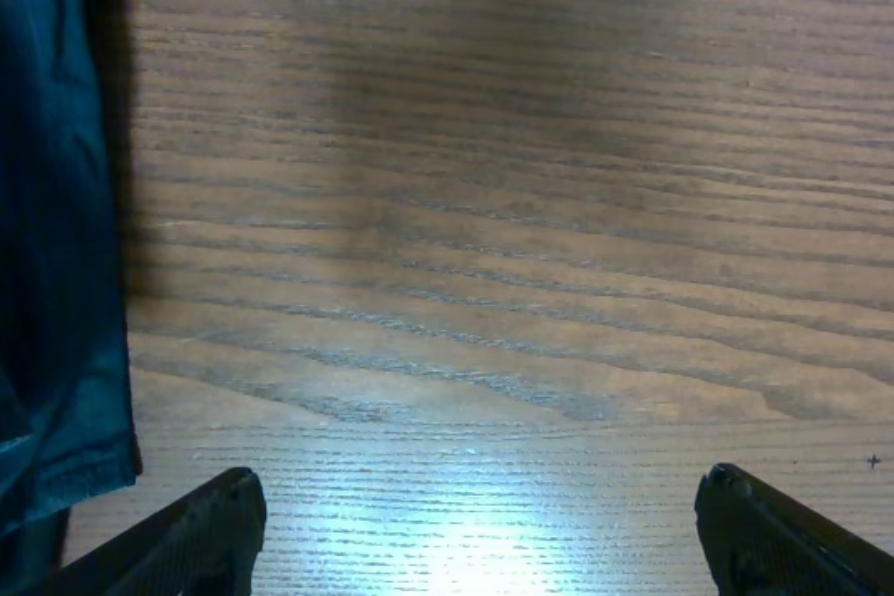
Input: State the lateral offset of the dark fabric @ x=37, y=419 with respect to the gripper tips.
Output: 13.4 centimeters to the left
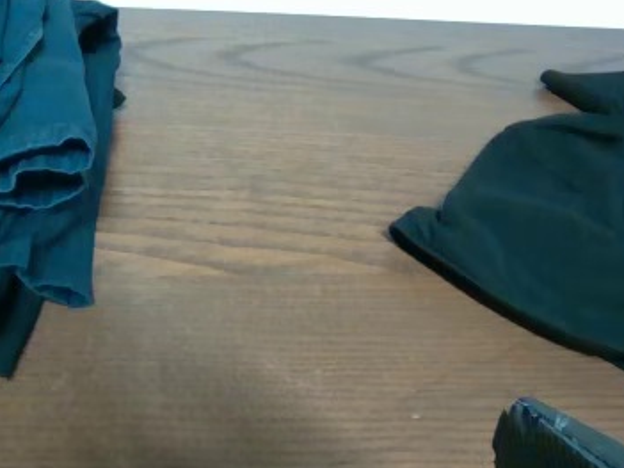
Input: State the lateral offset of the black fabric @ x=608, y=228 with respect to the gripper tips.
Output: 21.9 centimeters to the right
